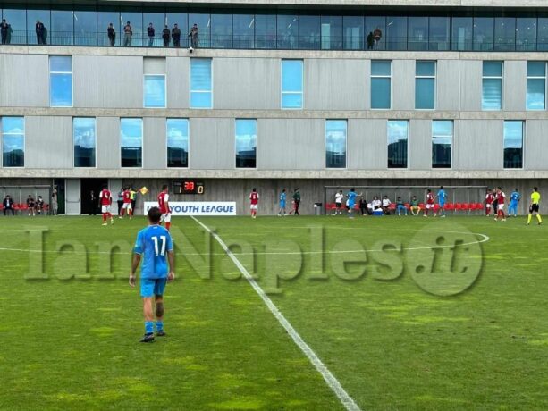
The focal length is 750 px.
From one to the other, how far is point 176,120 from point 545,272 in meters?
41.5

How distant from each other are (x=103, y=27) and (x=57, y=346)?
49.9 meters

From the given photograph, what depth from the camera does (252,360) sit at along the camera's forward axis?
30.6ft

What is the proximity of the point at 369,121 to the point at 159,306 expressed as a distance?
160 ft

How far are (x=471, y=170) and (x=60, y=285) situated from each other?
46.6 m

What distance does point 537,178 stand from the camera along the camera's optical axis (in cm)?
5844

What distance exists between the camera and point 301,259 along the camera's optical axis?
21250 millimetres

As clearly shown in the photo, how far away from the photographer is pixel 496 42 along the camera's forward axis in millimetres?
58656

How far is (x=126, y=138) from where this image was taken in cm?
5634

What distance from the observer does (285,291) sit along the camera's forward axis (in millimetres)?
15156

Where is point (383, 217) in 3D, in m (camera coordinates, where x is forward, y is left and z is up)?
(51.84, -7.61, -0.84)

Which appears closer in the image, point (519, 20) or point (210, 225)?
point (210, 225)

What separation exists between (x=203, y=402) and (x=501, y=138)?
54850 millimetres

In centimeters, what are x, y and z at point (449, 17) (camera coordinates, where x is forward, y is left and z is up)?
(5831, -1364, 1465)

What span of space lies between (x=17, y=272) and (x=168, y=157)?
126 feet

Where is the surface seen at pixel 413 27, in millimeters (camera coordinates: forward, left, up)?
(58531, -10898, 13936)

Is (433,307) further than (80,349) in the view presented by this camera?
Yes

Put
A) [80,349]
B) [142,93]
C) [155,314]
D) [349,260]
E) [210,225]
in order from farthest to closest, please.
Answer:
[142,93] → [210,225] → [349,260] → [155,314] → [80,349]

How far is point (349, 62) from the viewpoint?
57781 mm

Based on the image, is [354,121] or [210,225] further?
[354,121]

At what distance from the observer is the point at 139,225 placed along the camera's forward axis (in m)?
38.9

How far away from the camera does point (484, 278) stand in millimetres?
17406

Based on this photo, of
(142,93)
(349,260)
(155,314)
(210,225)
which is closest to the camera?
(155,314)
